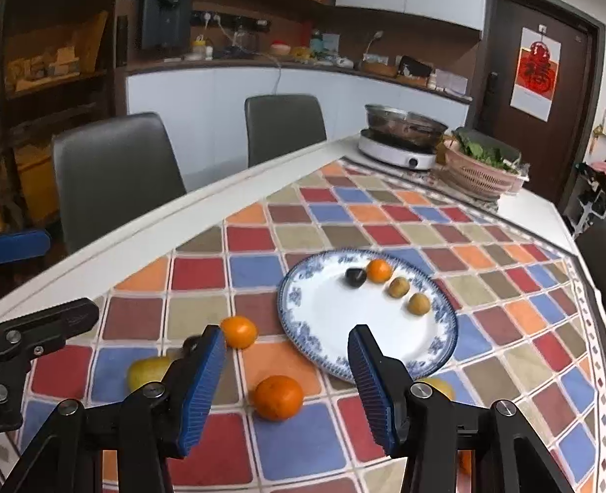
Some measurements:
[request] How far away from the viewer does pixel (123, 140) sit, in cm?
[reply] 71.6cm
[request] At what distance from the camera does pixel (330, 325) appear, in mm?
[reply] 324mm
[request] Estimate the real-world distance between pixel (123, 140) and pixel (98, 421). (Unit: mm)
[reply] 869mm
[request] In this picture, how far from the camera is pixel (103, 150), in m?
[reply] 0.677m
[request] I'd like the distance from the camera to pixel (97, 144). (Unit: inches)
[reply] 26.0in
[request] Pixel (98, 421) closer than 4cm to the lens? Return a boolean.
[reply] false
